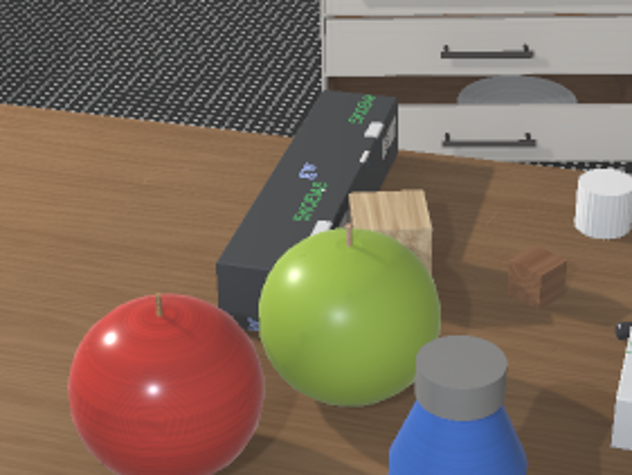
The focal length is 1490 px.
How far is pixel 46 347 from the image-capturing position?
73.8 centimetres

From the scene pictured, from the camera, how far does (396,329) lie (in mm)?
651

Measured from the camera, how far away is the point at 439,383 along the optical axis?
1.581ft

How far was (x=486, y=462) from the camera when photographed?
0.493m

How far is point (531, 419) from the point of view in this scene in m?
0.682

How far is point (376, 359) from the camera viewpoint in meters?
0.650

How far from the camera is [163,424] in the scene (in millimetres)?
602
